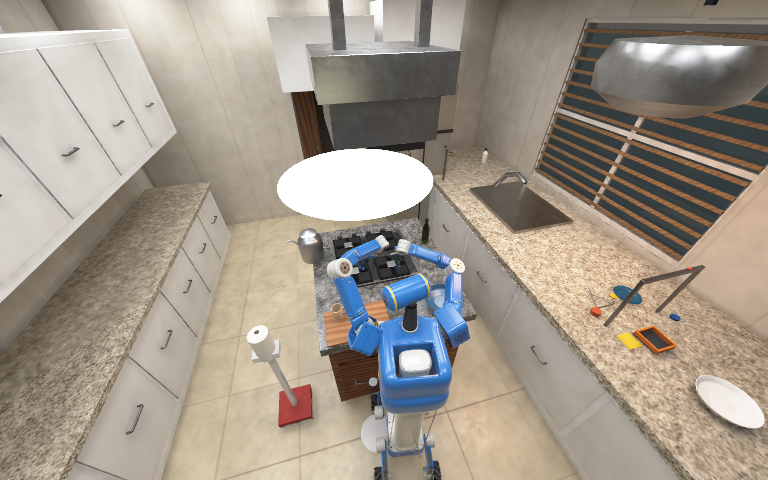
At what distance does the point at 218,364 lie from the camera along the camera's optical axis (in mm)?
2642

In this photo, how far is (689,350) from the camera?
5.650 feet

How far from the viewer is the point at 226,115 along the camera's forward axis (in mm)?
3511

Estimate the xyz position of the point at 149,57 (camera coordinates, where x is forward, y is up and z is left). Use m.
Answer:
(3.004, 2.000, 2.570)

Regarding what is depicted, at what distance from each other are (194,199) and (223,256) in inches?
34.07

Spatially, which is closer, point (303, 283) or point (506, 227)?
point (506, 227)

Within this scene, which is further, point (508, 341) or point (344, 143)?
point (508, 341)

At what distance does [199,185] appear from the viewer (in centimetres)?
356.8

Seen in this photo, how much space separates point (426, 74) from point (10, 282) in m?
2.198

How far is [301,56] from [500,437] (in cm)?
395.6

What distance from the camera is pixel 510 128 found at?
12.194 ft

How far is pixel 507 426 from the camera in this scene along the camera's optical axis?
2214 millimetres

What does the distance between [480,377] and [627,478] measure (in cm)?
107.0

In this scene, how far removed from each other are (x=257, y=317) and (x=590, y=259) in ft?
10.964

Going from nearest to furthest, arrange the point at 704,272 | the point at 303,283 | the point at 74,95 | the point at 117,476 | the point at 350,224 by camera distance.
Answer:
the point at 117,476 < the point at 74,95 < the point at 704,272 < the point at 303,283 < the point at 350,224

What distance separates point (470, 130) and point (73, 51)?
442.6cm

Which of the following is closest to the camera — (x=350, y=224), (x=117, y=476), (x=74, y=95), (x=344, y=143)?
(x=344, y=143)

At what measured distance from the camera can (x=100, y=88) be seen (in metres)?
2.079

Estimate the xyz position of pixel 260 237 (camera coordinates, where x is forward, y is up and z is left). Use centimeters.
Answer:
(417.5, 3.8, 188.1)

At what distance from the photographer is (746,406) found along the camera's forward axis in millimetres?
1457

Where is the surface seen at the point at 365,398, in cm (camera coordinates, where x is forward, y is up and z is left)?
(239.0, -138.2, 16.1)

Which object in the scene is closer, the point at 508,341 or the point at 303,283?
the point at 508,341

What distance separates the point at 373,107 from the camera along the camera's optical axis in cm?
132.2
